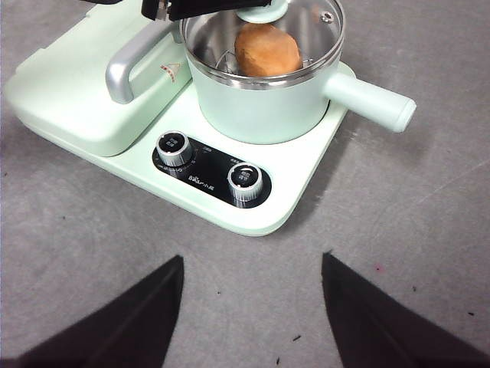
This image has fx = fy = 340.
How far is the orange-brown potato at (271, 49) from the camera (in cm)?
34.0
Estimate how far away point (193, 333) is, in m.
0.326
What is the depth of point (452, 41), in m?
0.532
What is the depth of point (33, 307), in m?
0.345
